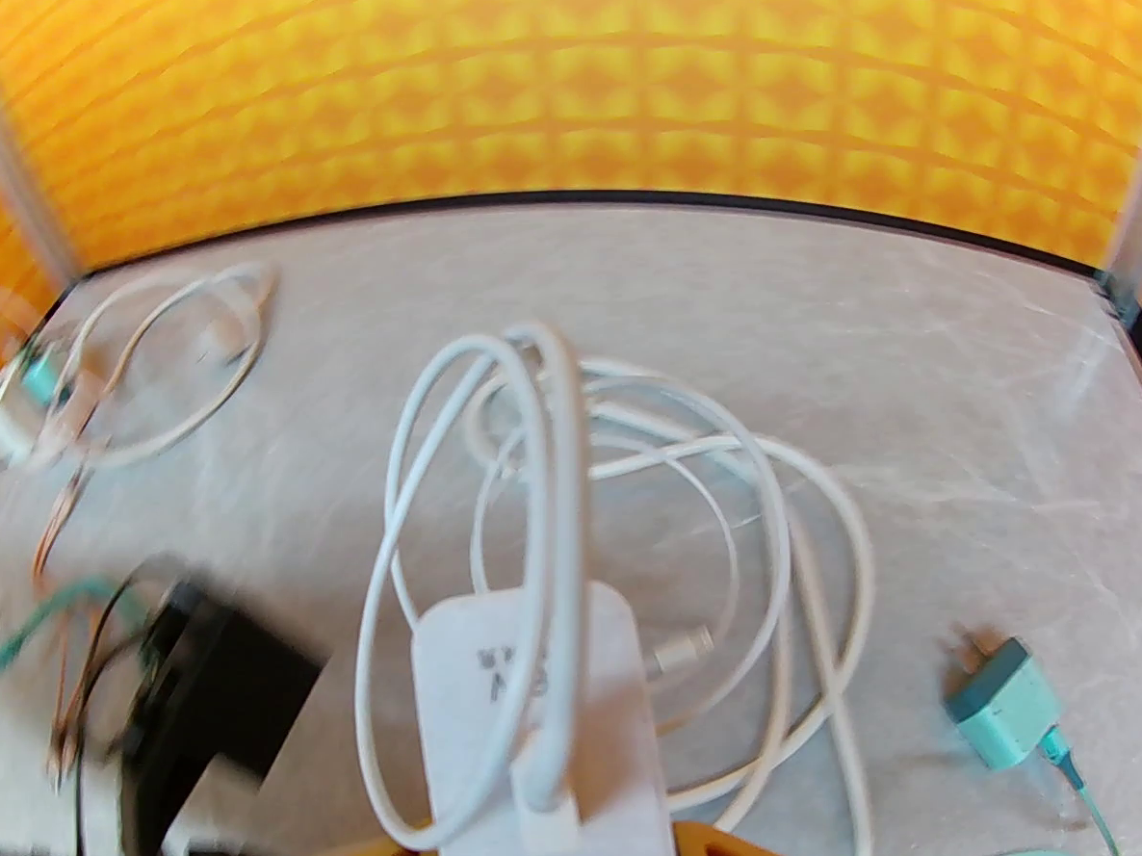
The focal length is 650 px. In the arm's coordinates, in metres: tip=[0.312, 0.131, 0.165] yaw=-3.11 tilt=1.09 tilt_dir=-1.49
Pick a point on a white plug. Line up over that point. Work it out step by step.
White plug: pixel (534, 696)
Where the gripper would land: (567, 834)
Error right in the picture ≈ -0.001 m
Error up in the picture ≈ 0.013 m
Picture right, in the arm's axes = (cos(yaw), sin(yaw)) = (cos(-3.11), sin(-3.11)) = (-1.000, -0.032)
Picture up, in the arm's axes = (-sin(yaw), cos(yaw)) = (0.032, -1.000)
Move = error right × picture right + error up × picture up = -0.001 × (-1.000, -0.032) + 0.013 × (0.032, -1.000) = (0.001, -0.013) m
New position = tip + move = (0.312, 0.131) + (0.001, -0.013) = (0.313, 0.118) m
Length of the move = √(0.001² + (-0.013)²) = 0.013 m
Lined up before the move (within 0.02 m)? 0.013 < 0.02, so yes
